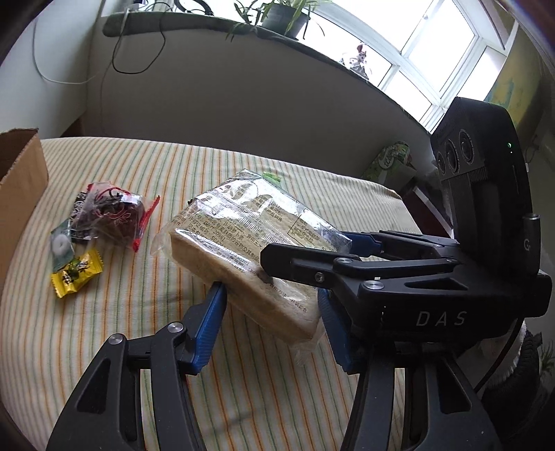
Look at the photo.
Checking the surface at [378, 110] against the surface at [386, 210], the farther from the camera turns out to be the surface at [378, 110].
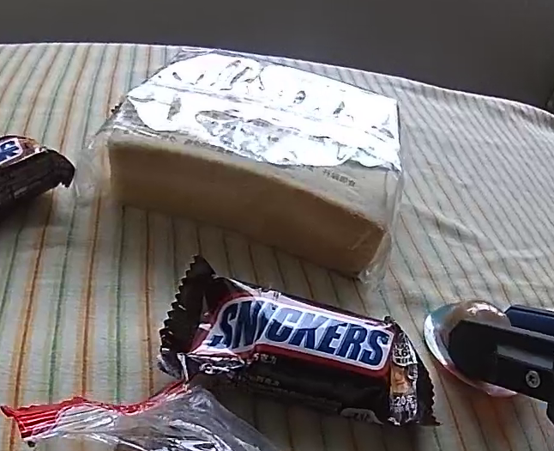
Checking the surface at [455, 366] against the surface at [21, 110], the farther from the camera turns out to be the surface at [21, 110].
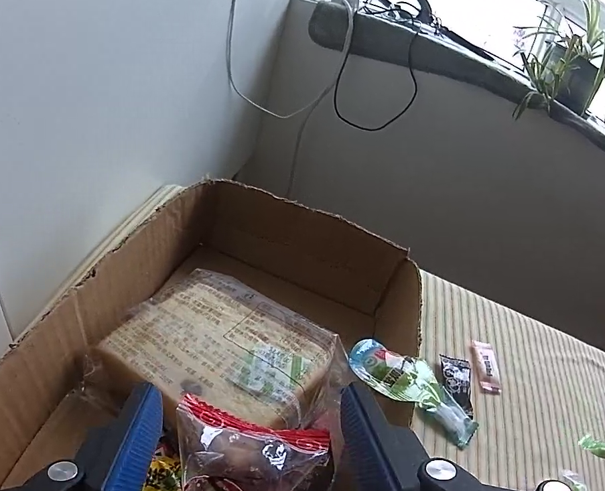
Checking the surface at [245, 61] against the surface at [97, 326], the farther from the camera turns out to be the surface at [245, 61].
